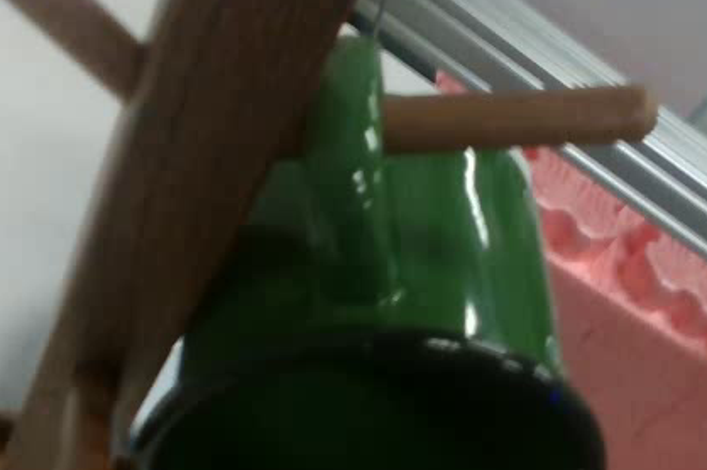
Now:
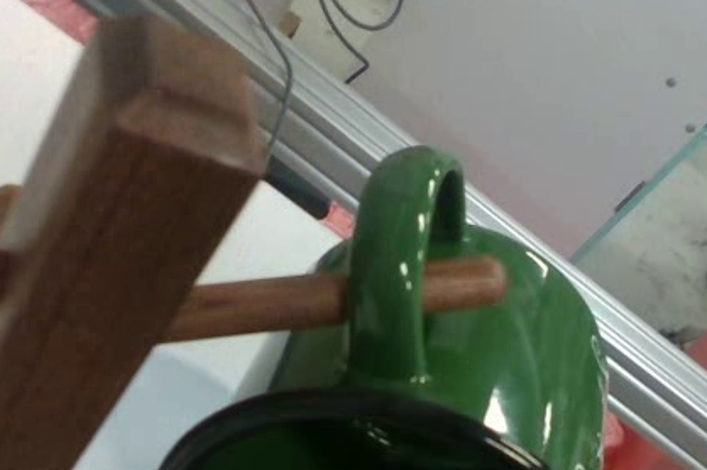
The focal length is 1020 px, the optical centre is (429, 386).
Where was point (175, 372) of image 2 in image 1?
hidden
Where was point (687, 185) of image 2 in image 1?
out of view
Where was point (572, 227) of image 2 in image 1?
[688, 86]
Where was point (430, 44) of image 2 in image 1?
out of view
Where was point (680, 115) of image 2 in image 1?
out of view
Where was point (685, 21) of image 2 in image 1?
out of view
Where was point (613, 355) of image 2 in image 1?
out of view
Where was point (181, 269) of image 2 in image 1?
moved
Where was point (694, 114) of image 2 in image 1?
out of view
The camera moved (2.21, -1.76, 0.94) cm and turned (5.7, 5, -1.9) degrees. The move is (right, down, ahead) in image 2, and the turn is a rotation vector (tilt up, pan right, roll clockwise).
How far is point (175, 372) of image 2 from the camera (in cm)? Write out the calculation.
Same point in image 1: hidden, so can't triangulate
Estimated depth ≈ 48.4 cm
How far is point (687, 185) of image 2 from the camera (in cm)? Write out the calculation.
Same point in image 1: out of view, so can't triangulate
Estimated depth ≈ 202.1 cm
